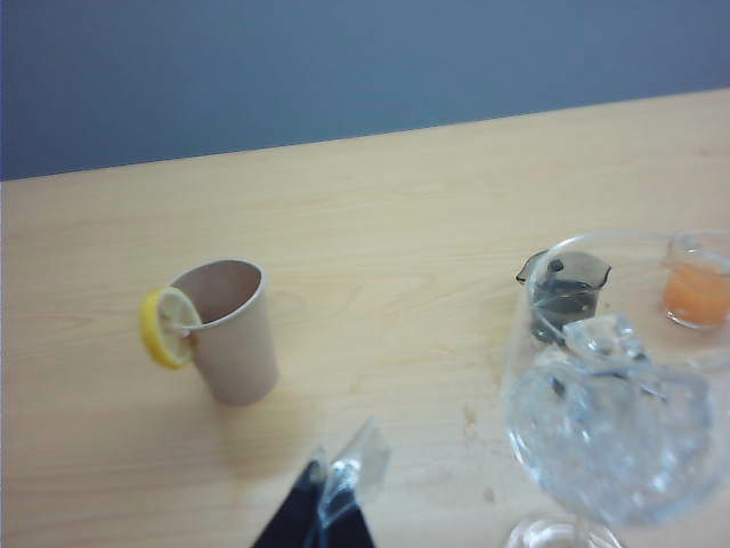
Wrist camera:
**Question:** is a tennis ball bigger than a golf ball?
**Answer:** yes, a tennis ball is bigger than a golf ball.

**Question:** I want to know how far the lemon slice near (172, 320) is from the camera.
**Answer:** Approximately 33.3 cm.

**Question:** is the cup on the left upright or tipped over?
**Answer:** upright

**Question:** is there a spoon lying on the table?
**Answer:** no, there's no spoon on the table.

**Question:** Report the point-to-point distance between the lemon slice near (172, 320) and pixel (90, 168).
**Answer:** Approximately 61.2 cm.

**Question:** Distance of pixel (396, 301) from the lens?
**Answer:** Approximately 47.5 cm.

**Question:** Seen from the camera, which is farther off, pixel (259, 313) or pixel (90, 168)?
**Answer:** Pixel (90, 168).

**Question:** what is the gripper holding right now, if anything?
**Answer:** nothing that i can see

